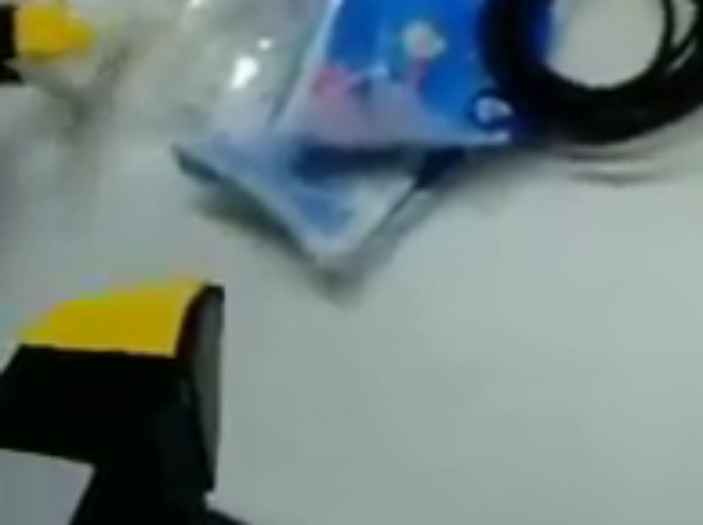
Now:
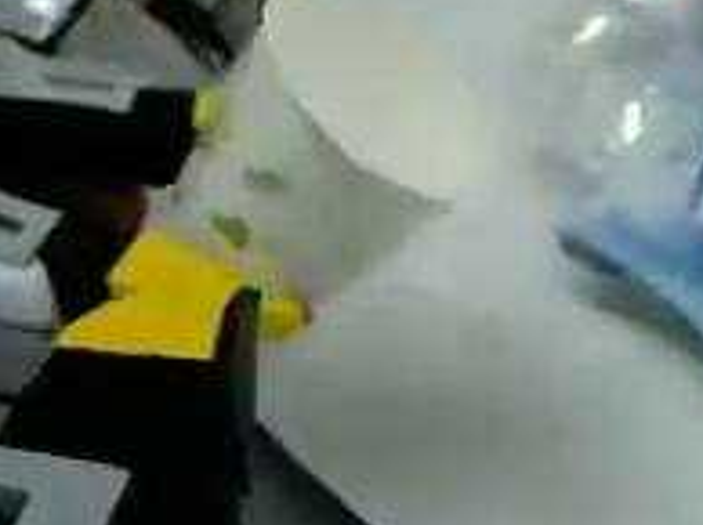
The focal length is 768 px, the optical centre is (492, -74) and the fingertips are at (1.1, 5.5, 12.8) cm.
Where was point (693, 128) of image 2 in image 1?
[283, 71]
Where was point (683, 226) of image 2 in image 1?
[266, 142]
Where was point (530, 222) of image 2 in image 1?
[155, 147]
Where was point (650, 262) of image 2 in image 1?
[243, 171]
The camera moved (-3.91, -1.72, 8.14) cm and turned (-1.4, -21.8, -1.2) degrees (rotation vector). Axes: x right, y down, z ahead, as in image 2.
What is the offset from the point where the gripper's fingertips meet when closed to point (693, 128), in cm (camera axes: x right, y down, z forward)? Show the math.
In image 1: (283, 71)
Lens distortion: too large to triangulate
Estimated depth ≈ 27.4 cm
Right of the camera ≈ 7.5 cm
Down from the camera ≈ 7.6 cm
Offset = (right, down, depth) - fingertips = (7.5, 7.6, 27.4) - (1.1, 5.5, 12.8) = (6.4, 2.1, 14.6) cm
Between the fingers? no
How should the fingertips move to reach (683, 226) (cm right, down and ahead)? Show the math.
In image 1: (266, 142)
Lens distortion: too large to triangulate
Estimated depth ≈ 23.7 cm
Right of the camera ≈ 6.3 cm
Down from the camera ≈ 10.0 cm
Offset = (right, down, depth) - fingertips = (6.3, 10.0, 23.7) - (1.1, 5.5, 12.8) = (5.2, 4.5, 10.9) cm
Between the fingers? no
